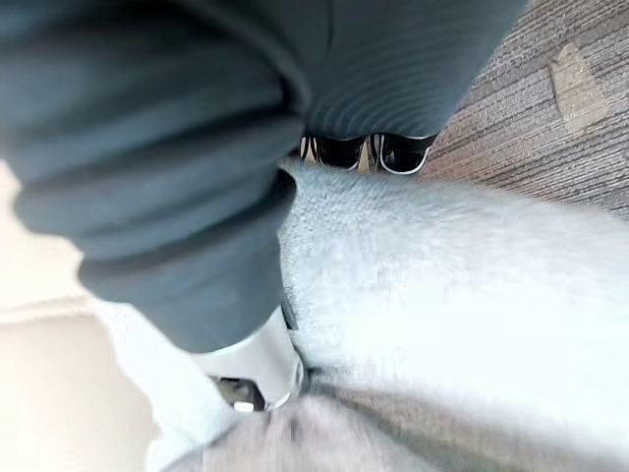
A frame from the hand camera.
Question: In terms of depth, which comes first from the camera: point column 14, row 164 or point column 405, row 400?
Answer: point column 14, row 164

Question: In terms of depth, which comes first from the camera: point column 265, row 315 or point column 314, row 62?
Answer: point column 314, row 62

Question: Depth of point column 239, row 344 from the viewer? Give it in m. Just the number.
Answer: 0.080

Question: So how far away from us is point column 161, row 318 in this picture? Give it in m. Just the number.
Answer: 0.068

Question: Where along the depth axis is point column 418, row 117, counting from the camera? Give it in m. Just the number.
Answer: 0.086

